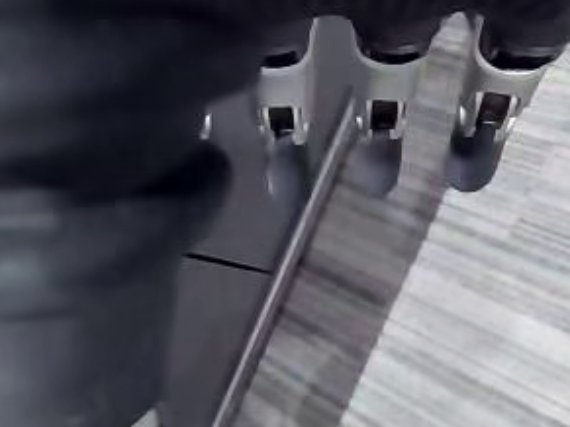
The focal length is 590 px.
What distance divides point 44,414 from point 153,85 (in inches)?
1.31

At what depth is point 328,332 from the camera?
725 mm

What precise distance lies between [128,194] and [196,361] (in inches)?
17.14

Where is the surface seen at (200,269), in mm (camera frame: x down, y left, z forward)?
(41, 60, 432)

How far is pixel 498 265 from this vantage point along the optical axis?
0.612m

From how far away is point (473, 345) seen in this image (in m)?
0.615

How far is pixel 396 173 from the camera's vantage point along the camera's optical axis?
0.609 ft

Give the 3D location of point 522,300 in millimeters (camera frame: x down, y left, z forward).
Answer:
(92, -249, 591)

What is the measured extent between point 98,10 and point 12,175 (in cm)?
1.5

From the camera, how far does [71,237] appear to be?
0.172 ft

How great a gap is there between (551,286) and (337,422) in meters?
0.302

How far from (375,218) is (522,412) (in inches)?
10.90

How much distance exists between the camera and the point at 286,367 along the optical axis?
754 mm

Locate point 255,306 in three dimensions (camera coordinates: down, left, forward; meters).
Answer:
(0.080, 0.024, 0.502)

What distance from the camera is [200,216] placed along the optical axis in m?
0.062

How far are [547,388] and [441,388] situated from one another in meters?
0.114

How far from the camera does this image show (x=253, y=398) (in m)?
0.777

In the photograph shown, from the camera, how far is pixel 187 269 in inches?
16.53
